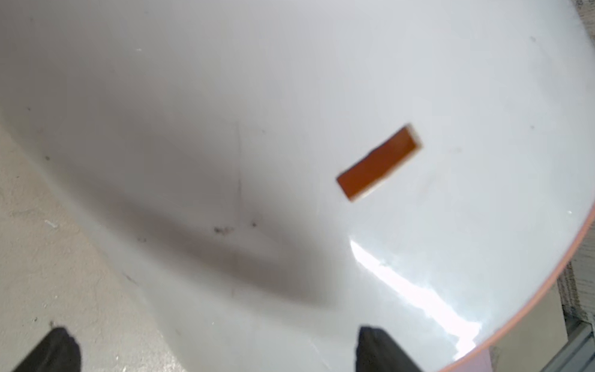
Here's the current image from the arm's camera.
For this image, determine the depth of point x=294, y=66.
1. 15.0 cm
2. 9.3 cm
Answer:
2
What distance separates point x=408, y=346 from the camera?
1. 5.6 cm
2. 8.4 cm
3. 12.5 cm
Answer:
3
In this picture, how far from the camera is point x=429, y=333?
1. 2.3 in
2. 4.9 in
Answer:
2
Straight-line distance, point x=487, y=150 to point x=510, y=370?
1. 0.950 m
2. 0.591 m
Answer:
2
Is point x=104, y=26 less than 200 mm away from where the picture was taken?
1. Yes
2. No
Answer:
1
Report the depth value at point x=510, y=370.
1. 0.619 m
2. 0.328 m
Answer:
1
